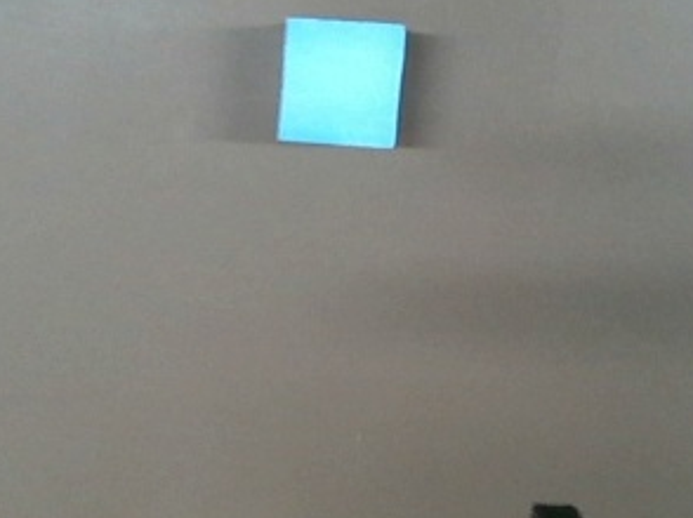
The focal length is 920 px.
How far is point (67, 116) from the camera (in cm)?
51.6
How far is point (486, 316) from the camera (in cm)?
53.0
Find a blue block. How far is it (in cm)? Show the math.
Pixel: (345, 64)
Opposite edges: (337, 145), (347, 21)
Size in pixels = sqrt((347 - 337)^2 + (145 - 21)^2) = 124 px
True size: about 6.1 cm
Depth = focal length * true size / size in pixels = 920 * 6.1 / 124 = 45.3 cm
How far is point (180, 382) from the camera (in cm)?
54.0
